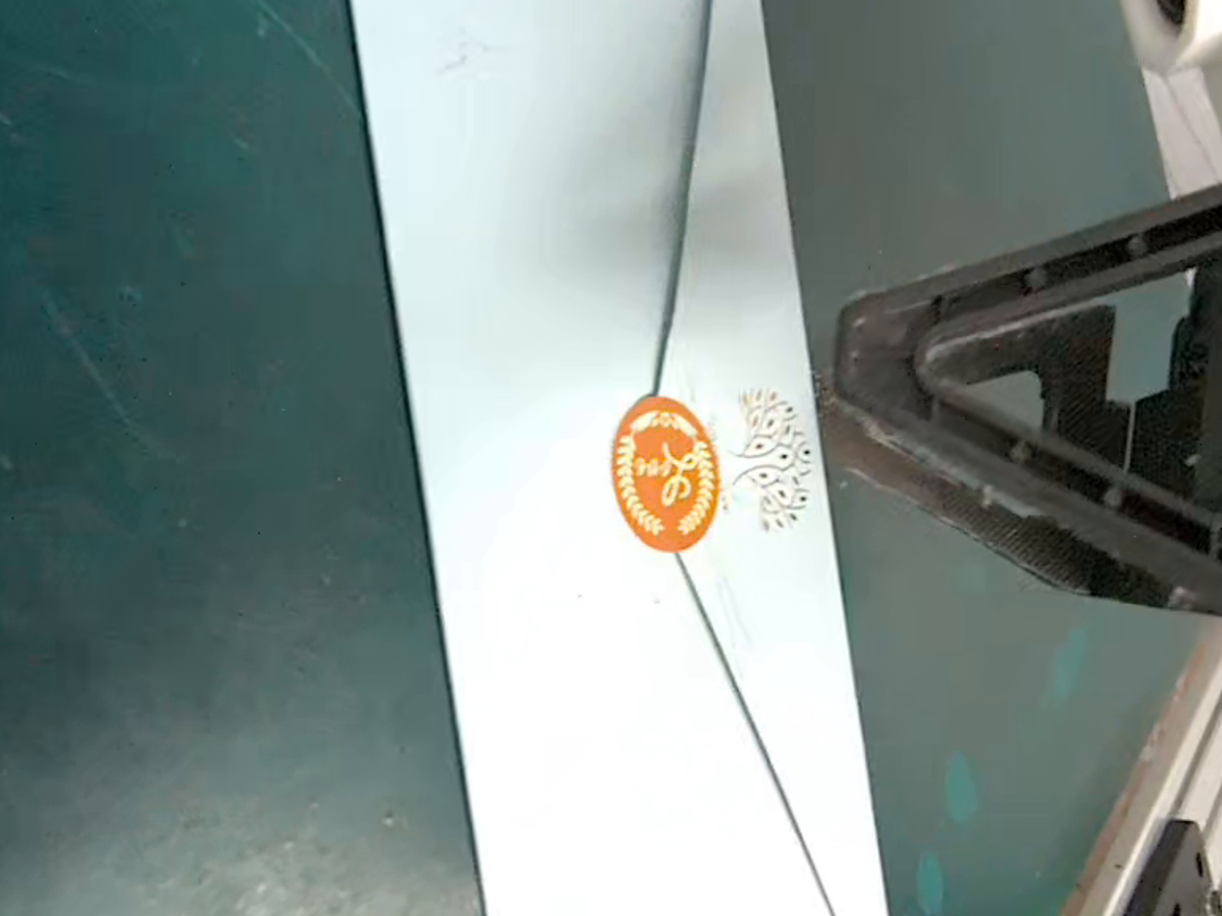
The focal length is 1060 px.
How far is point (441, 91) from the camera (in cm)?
18.3
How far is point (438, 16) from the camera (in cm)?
18.3
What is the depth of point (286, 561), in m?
0.157
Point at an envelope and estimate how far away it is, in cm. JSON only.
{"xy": [558, 40], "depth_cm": 20.4}
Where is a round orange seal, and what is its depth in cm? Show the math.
Location: (663, 442)
Endpoints: (667, 398), (667, 550)
Span in pixels = 550 - 398 = 152 px
Real span: about 2.9 cm
Distance = focal length * real span / span in pixels = 1060 * 2.9 / 152 = 20.2 cm
